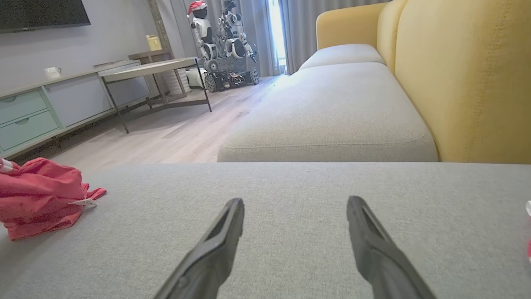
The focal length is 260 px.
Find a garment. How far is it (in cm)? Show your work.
Location: (31, 196)
Endpoints: (26, 237), (33, 159)
Span in the image = sqrt((33 - 26)^2 + (237 - 159)^2) = 78 px
True span ≈ 11.2 cm
Distance from the camera = focal length * true span / span in the image = 260 * 11.2 / 78 = 37.3 cm
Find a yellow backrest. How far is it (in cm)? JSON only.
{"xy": [509, 53], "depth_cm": 40.1}
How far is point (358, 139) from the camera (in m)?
0.600
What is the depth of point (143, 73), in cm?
197.1
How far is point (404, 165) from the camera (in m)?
0.404
